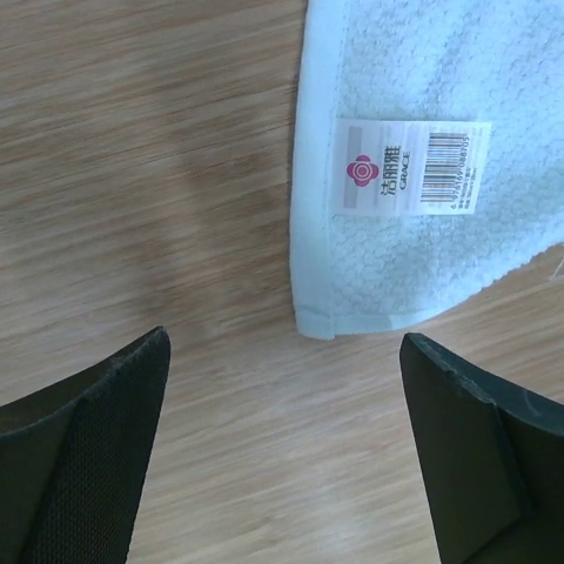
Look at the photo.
> How wide must the gripper open to fit around the white tag? Use a full sentence.
For the white tag, the width is 2.9cm.
> Check the length of the white tag. Use a full sentence.
Tip to tip, the white tag measures about 5.0cm.
